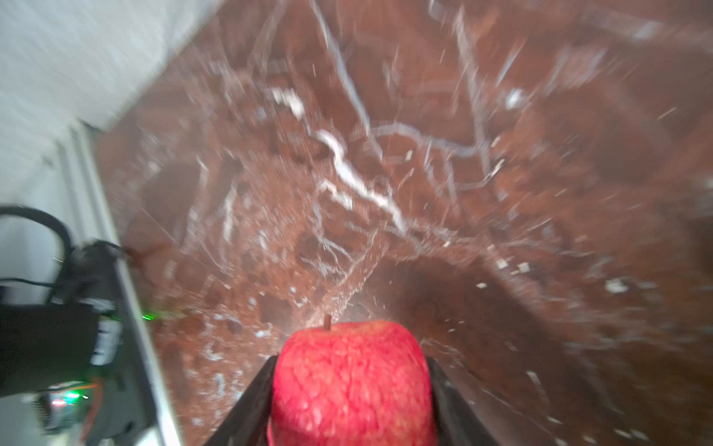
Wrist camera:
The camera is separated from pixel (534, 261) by 15cm.
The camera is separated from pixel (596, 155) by 15cm.
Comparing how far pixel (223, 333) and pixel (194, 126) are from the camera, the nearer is pixel (223, 333).
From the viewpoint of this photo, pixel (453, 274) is 16cm away.
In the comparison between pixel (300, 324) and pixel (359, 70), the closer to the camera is pixel (300, 324).
